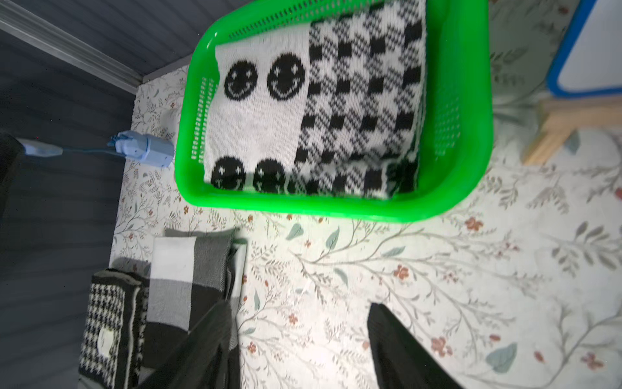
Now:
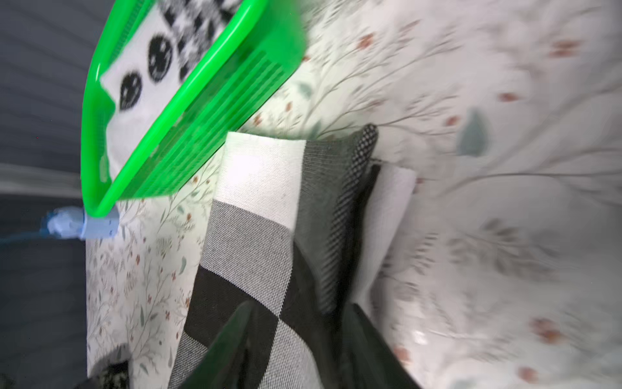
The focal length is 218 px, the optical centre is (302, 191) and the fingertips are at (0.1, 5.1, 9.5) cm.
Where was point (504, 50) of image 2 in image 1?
[561, 330]
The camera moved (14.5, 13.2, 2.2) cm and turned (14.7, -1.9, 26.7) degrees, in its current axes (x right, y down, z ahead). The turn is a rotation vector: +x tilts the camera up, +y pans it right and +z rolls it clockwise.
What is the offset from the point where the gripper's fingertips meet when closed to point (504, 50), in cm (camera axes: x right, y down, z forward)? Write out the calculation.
In image 1: (561, 330)
Lens distortion: small, but non-square pixels can throw off triangulation
Depth by eye ~ 14.9 cm
Right of the camera ~ 13.9 cm
Down from the camera ~ -9.0 cm
From the fingertips = (right, down, depth) - fingertips = (13.9, -9.0, 14.9) - (0.1, 5.1, 9.5) = (13.8, -14.1, 5.4) cm
Would closing now pinch that exact spot? no
